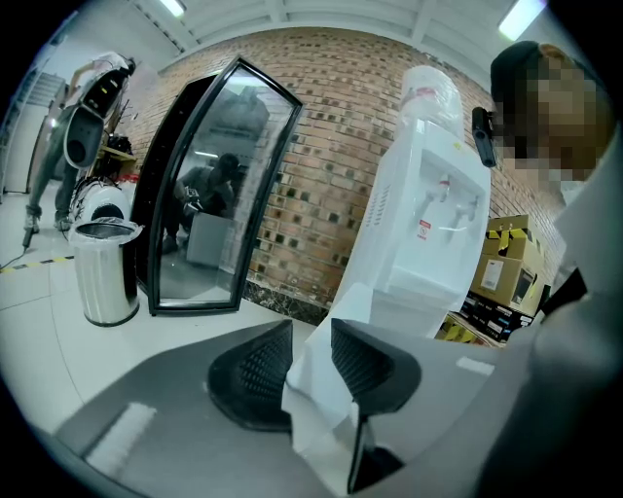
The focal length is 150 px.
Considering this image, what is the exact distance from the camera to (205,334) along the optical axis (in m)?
0.431

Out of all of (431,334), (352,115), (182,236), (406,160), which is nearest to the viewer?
(406,160)

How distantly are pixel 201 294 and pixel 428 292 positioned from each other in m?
0.803

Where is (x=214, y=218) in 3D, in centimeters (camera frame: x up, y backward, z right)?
(10.8, -48.5, -35.9)

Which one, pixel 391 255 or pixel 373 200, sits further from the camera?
pixel 373 200

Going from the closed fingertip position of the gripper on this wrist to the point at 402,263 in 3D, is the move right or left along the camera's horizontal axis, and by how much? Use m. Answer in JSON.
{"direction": "right", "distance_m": 0.201}

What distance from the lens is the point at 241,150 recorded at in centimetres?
46.2

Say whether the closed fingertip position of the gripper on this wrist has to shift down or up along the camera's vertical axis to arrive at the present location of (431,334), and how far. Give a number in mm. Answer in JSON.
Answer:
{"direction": "down", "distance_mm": 208}

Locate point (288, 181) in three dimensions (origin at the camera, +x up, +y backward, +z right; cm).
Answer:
(33.5, -70.3, -11.2)

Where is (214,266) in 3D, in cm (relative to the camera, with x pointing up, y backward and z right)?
(-8.3, -54.7, -40.2)

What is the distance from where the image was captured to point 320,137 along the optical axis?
0.667 m

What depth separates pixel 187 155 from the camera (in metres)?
0.337

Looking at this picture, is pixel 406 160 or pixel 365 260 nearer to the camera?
pixel 406 160

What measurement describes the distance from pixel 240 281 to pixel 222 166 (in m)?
0.457

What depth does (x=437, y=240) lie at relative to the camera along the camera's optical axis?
0.298 meters

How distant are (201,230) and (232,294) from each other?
0.304m

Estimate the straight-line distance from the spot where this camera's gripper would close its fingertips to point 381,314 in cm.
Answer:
29.8

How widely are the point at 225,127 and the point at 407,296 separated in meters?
0.750

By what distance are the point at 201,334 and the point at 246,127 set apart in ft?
2.603

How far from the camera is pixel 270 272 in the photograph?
748mm

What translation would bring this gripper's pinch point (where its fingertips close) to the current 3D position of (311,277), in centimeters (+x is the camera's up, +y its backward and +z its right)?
(-10.1, -61.6, -0.7)

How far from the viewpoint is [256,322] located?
1.995 feet

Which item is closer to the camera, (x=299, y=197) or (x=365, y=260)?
(x=365, y=260)

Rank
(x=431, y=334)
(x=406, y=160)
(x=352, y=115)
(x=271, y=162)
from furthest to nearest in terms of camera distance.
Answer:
(x=352, y=115) → (x=271, y=162) → (x=431, y=334) → (x=406, y=160)

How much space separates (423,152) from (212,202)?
65.7cm

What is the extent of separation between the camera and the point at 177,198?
36.3cm

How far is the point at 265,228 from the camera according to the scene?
73.4 centimetres
